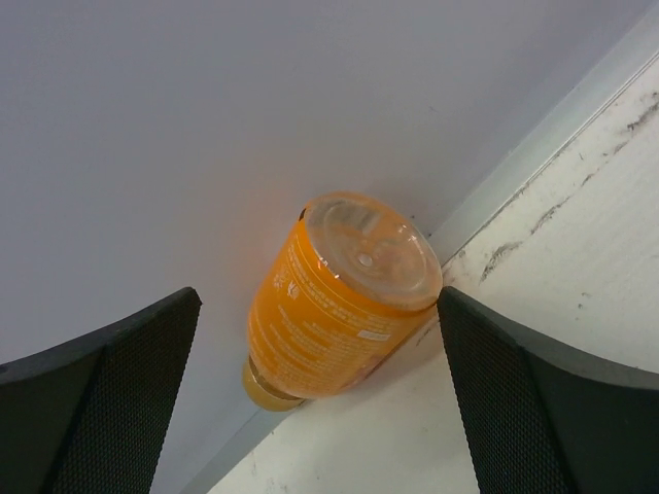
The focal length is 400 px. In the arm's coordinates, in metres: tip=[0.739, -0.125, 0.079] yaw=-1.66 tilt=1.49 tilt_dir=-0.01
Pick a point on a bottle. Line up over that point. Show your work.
Bottle: pixel (351, 285)
Where the gripper would land: (313, 316)
Offset right in the image ≈ 0.024 m
Offset up in the image ≈ 0.001 m
Image right, in the arm's axes = (cos(yaw), sin(yaw)) = (cos(-1.66), sin(-1.66)) = (-0.089, -0.996)
Image up, in the arm's axes = (-sin(yaw), cos(yaw)) = (0.996, -0.089)
Move = offset right × image right + offset up × image up = 0.024 × (-0.089, -0.996) + 0.001 × (0.996, -0.089) = (-0.001, -0.024) m
Goal = tip + move = (0.739, -0.125) + (-0.001, -0.024) = (0.738, -0.149) m
Length of the move = √((-0.001)² + (-0.024)²) = 0.024 m
Lined up to begin with (within 0.02 m)? 0.024 ≥ 0.02, so no
